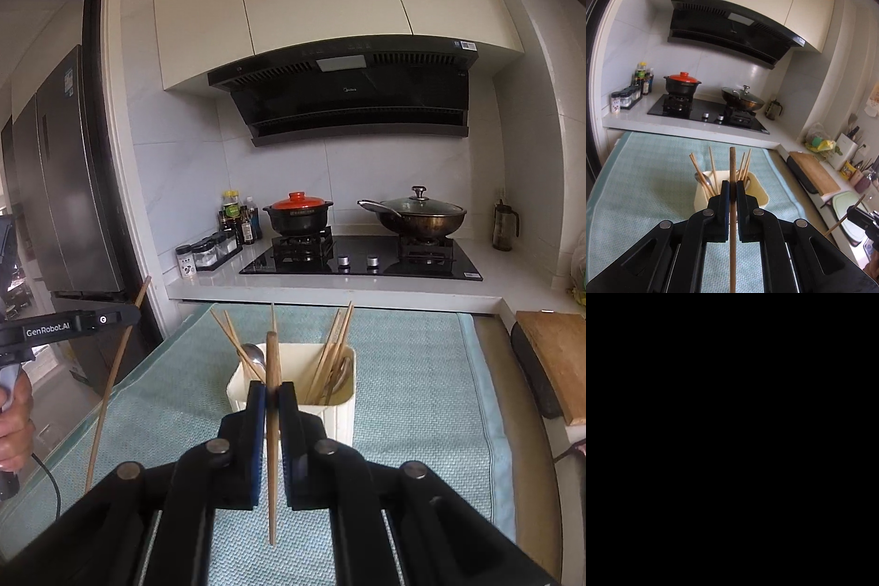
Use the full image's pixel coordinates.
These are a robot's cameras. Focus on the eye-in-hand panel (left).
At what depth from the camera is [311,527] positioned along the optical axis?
27.3 centimetres

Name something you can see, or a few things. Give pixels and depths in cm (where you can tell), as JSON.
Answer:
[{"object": "red-lidded clay pot", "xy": [299, 211], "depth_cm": 95.3}, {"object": "glass-lidded wok", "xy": [415, 213]}, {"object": "cream utensil holder", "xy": [341, 415], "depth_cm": 32.0}, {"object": "light teal cloth", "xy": [415, 363], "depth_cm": 54.1}, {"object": "black range hood", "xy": [350, 90], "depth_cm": 85.4}, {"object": "gas hob", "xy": [361, 258], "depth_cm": 94.0}]

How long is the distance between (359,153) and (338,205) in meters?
0.256

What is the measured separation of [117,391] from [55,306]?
49.95 inches

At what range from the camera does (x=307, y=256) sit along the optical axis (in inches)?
39.68

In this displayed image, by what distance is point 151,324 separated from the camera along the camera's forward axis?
973 mm

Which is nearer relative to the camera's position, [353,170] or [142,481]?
[142,481]

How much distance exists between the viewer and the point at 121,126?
68.5 centimetres

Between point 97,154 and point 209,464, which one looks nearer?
point 209,464

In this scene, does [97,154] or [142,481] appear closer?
[142,481]

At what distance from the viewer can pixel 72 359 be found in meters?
1.593

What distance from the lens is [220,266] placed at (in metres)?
1.058

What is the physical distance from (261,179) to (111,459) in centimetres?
124.9

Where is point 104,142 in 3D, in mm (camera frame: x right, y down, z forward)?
(-589, -503, 693)

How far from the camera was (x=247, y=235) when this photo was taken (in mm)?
1291

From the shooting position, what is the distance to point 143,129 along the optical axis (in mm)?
781

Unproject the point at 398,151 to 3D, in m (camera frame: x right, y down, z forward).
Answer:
(0.451, -0.592, 1.056)
